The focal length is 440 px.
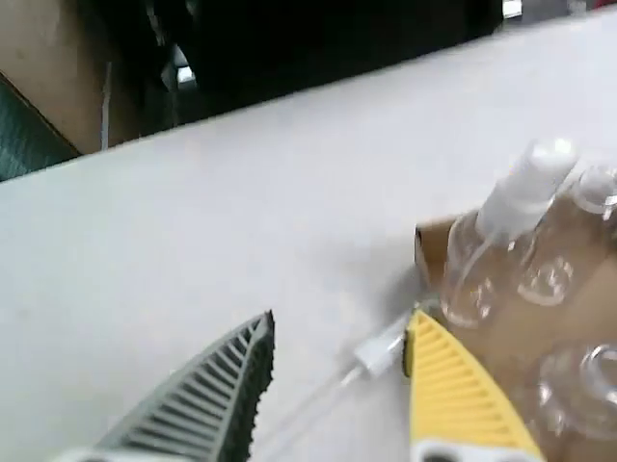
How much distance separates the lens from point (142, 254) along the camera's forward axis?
34.2cm

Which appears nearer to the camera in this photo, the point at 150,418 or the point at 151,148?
the point at 150,418

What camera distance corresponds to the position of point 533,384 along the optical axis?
257mm

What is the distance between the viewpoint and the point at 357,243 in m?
0.325

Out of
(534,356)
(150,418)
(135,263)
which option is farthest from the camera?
(135,263)

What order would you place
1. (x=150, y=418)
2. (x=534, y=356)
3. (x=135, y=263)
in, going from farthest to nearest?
(x=135, y=263)
(x=534, y=356)
(x=150, y=418)

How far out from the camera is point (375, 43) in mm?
433

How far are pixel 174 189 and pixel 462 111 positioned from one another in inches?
9.79

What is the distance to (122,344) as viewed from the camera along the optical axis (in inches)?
12.34

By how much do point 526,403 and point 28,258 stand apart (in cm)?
37.0

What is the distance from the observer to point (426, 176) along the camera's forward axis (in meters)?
0.343

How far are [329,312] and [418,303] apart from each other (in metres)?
0.061

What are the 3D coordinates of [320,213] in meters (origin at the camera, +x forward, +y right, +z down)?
(0.339, 0.016, -0.011)

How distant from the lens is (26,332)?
12.83 inches

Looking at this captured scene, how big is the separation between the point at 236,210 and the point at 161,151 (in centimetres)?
9.3

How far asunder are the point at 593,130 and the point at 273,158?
25.5 cm

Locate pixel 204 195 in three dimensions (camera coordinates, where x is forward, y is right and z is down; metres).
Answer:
(0.358, -0.078, -0.026)

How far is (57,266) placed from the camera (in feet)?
1.135

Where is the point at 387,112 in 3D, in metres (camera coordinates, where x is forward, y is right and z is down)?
(0.375, 0.074, -0.099)

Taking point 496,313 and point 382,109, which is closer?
point 496,313

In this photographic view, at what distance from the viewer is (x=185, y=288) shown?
326 mm

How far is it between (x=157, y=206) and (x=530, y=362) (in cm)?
28.8

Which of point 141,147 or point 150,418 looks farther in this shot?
point 141,147
